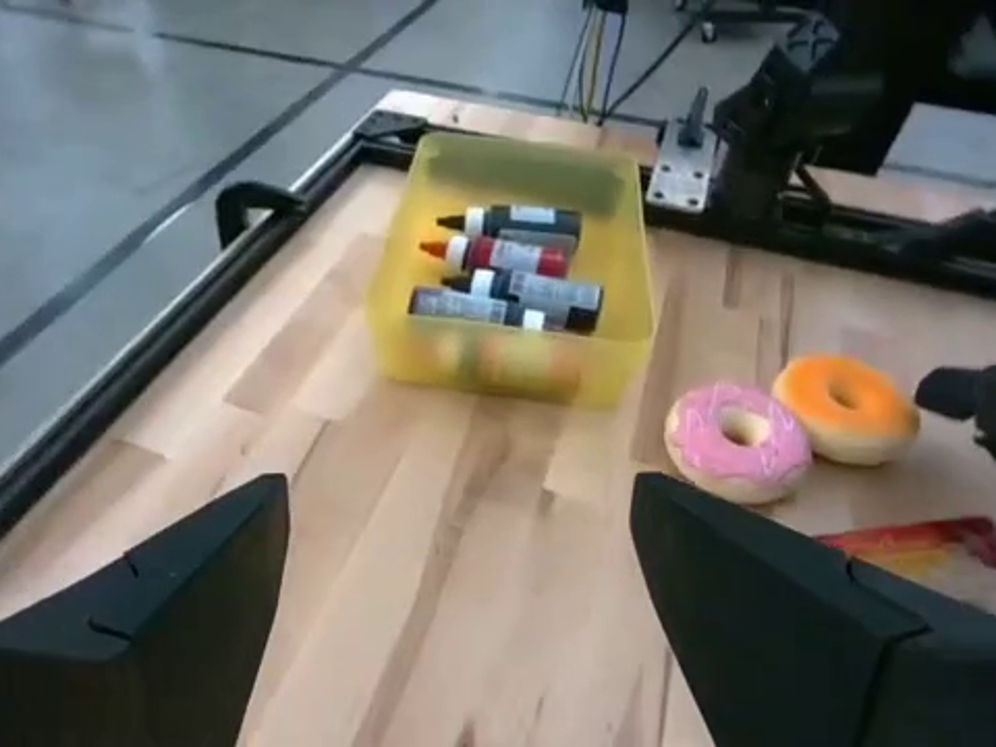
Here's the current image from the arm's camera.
Query: What's the camera's distance to the orange donut at (849,405) (centimeters)?
Result: 43.3 cm
Query: fingertips to the pink donut at (735,436), forward component along the gripper's axis only (centimeters)?
Result: 28.5 cm
Query: Figure out whether the pink donut at (735,436) lies left or right of the hand.
Result: right
Query: From the wrist camera view, is the orange donut at (849,405) on the gripper's left side? Reply YES or NO.
Result: NO
